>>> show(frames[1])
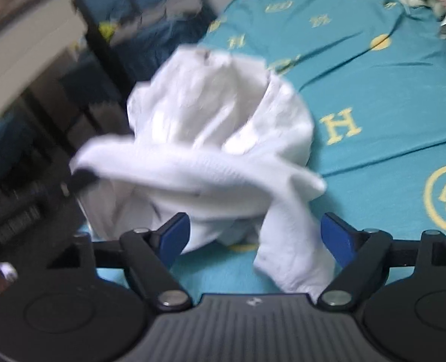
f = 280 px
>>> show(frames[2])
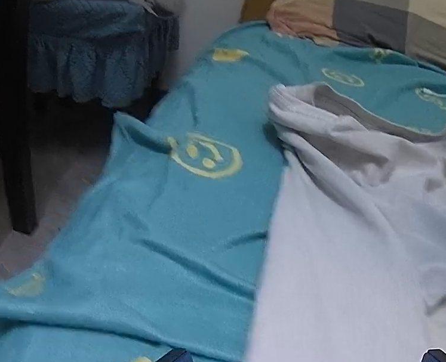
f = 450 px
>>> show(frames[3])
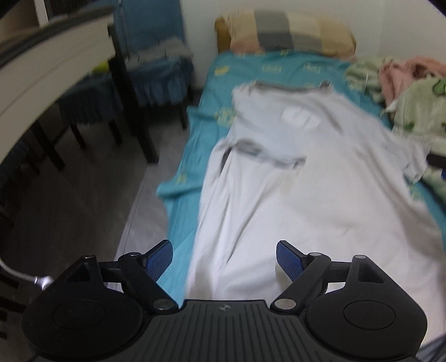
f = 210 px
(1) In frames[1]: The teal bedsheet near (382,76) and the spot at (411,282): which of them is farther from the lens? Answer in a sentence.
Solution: The more distant is the teal bedsheet near (382,76).
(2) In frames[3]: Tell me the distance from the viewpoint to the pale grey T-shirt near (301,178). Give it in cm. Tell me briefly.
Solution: 34.0 cm, roughly.
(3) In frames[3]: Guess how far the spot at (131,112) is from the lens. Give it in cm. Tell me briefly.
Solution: 76.2 cm from the camera.
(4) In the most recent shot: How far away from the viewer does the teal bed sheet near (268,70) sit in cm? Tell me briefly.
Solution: Somewhere near 63.3 cm.
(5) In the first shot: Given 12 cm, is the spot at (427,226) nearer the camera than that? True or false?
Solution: false
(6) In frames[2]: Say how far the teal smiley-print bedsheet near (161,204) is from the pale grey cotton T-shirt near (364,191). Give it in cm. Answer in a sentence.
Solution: The distance is about 16.4 cm.
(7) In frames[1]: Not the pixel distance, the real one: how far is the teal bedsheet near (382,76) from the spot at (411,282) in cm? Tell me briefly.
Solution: 37.3 cm
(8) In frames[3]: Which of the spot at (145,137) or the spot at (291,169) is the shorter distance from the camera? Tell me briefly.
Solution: The spot at (291,169), it seems.
